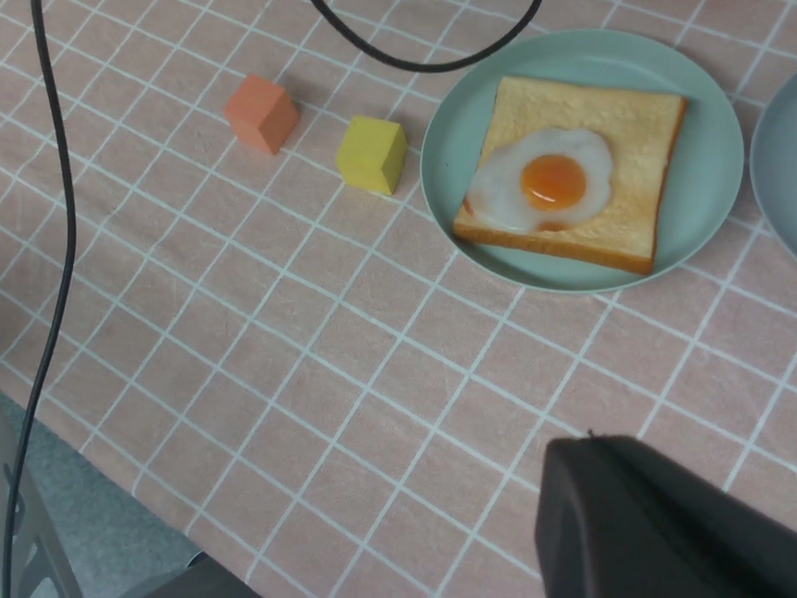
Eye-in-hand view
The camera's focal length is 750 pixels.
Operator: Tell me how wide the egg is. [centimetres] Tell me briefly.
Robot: Looks like 8.1cm.
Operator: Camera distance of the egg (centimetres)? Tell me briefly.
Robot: Depth: 45.4cm.
